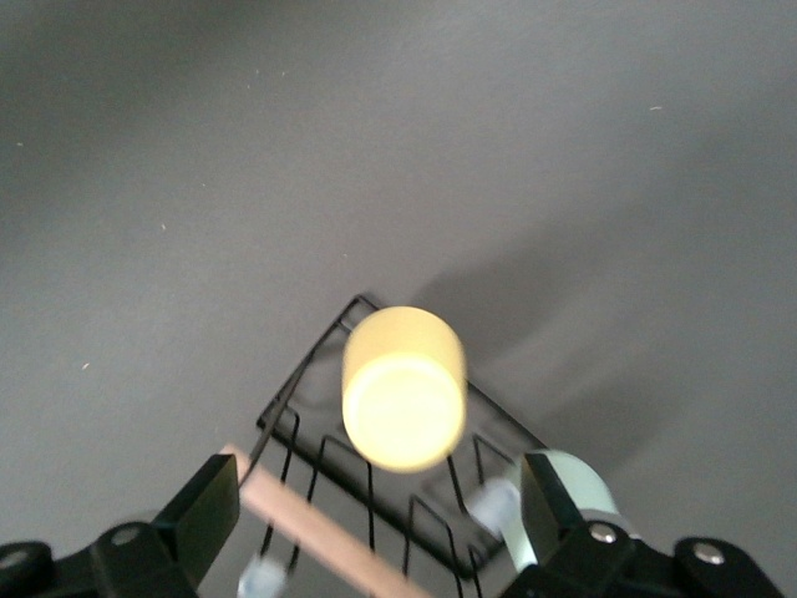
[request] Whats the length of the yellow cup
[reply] 89 millimeters
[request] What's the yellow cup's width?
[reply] 58 millimeters
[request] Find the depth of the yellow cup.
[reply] 218 millimeters
